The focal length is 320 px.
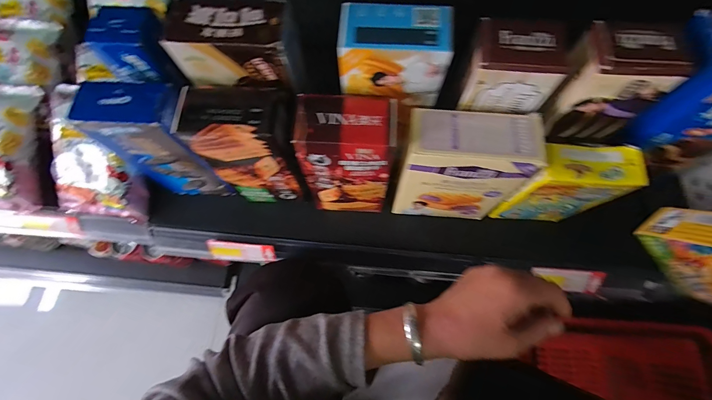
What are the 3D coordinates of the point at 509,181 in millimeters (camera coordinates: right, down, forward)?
(157, -19, 327)

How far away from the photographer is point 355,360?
0.290 meters

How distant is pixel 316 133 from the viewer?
0.284 m

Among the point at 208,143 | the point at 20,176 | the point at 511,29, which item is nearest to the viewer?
the point at 511,29

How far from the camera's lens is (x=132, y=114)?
30.2cm

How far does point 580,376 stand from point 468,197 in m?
0.635

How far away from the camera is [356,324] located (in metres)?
0.309

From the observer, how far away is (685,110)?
29.1 centimetres

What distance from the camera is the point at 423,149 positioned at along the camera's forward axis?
0.294m

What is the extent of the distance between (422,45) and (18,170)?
1.826 feet

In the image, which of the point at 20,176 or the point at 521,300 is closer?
the point at 521,300

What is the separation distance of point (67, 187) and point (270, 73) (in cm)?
35.4

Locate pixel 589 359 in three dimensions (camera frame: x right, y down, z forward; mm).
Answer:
(516, 353, 709)

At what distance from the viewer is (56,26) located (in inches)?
18.29

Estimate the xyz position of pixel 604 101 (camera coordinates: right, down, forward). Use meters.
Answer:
(0.227, -0.090, 0.292)

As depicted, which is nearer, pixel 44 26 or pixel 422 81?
pixel 422 81

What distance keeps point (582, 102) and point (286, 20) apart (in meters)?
0.284

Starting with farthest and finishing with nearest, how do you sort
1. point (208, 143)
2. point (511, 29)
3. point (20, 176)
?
point (20, 176), point (208, 143), point (511, 29)

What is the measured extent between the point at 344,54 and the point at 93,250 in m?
0.722

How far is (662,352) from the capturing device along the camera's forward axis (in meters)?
0.617

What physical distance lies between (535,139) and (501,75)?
68mm

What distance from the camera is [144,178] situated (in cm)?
44.3
